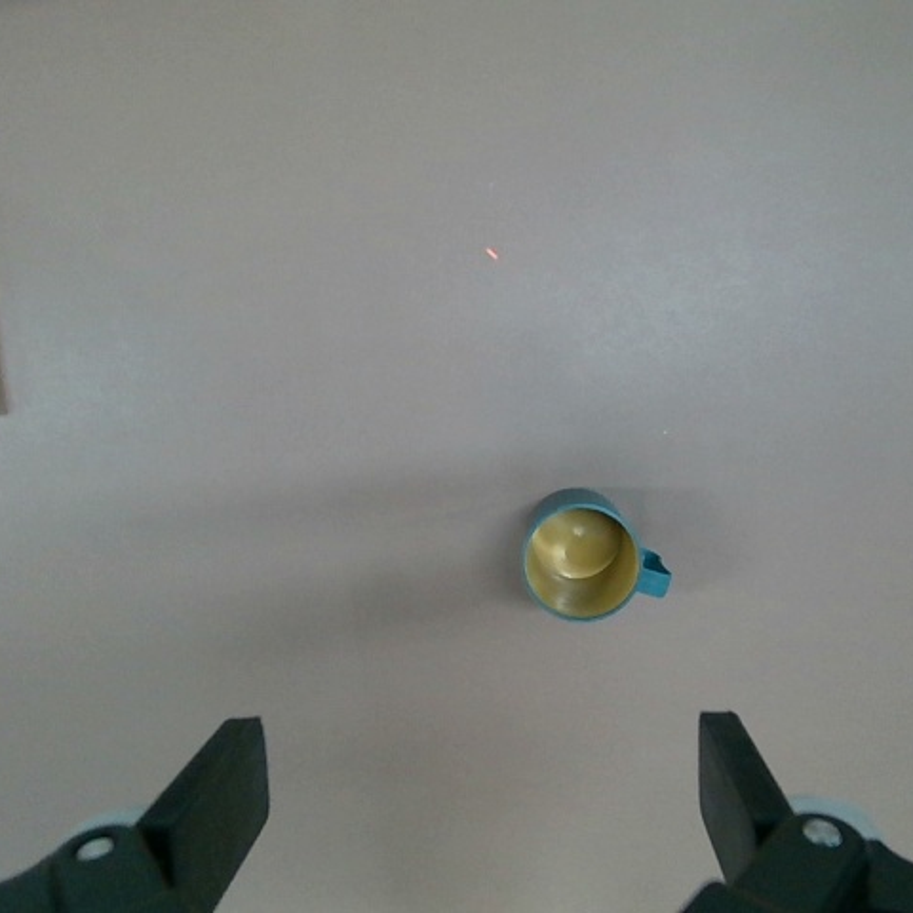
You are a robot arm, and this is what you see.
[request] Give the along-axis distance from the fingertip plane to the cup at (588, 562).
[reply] About 41.2 cm
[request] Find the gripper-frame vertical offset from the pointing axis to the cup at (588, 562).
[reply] Down: 6.9 cm
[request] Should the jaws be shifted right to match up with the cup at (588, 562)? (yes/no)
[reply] Yes
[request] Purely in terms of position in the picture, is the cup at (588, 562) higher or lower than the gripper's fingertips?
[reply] Higher
